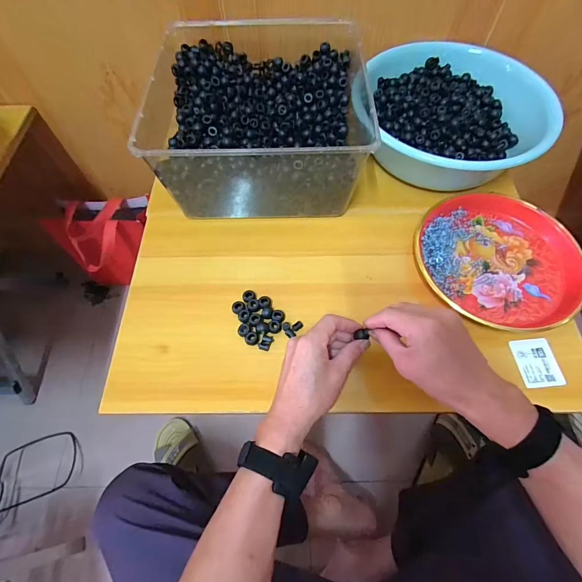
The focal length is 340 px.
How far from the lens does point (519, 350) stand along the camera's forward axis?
1.388 ft

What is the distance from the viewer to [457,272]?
467 mm

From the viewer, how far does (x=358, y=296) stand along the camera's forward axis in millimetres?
466

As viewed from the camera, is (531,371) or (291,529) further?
(291,529)

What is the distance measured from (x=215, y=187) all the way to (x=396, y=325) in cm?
31.1

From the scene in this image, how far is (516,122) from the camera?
1.788ft

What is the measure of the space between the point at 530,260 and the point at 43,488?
3.579 ft

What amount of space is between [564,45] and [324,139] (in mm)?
479

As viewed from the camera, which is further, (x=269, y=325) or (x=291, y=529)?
(x=291, y=529)

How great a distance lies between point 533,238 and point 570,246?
0.05 meters

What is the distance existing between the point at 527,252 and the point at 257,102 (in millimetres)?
477

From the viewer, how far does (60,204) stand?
83.7 cm

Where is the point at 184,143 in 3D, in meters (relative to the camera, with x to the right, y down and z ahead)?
(-0.154, -0.214, 0.488)

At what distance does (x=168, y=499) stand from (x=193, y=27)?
29.12 inches

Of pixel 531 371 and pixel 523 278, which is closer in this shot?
pixel 531 371

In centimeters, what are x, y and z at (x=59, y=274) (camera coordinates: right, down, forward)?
(-67.5, -4.7, 98.5)

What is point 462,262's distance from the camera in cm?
47.4

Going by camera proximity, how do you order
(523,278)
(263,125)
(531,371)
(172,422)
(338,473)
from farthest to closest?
(172,422) → (338,473) → (263,125) → (523,278) → (531,371)

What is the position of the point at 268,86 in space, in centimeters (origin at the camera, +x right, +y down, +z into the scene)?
(-3.8, -34.1, 56.3)

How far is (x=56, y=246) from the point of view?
974mm

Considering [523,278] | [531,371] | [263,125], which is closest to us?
[531,371]

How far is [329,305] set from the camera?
46.0 cm

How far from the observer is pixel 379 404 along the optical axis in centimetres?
46.4
